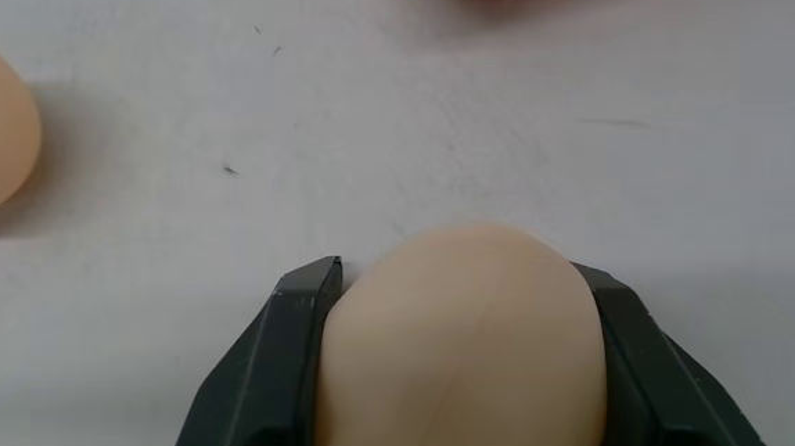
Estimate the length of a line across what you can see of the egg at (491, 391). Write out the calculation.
True span ~ 3.6 cm
Edge pixels: (317, 391), (605, 391)
Span in pixels = 605 - 317 = 288 px
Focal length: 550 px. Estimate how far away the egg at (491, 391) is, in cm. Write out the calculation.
Depth = focal length * true span / span in pixels = 550 * 3.6 / 288 = 6.9 cm
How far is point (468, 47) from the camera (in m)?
0.120
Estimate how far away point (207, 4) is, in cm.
13.1
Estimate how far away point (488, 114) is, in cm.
11.3
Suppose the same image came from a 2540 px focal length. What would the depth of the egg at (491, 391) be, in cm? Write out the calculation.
Depth = focal length * true span / span in pixels = 2540 * 3.6 / 288 = 31.8 cm
